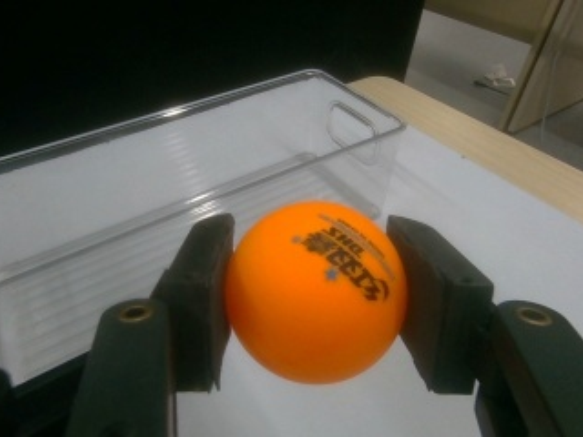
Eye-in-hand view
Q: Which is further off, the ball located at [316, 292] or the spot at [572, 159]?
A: spot at [572, 159]
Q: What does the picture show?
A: A dark gripper holds an orange ball with printed markings above a white surface, next to a clear plastic container.
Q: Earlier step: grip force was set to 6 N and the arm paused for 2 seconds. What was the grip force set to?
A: The grip force was set to 6 N.
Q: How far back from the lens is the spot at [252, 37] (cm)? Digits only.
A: 106.0
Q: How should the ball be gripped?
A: Gently, so it isn't crushed.
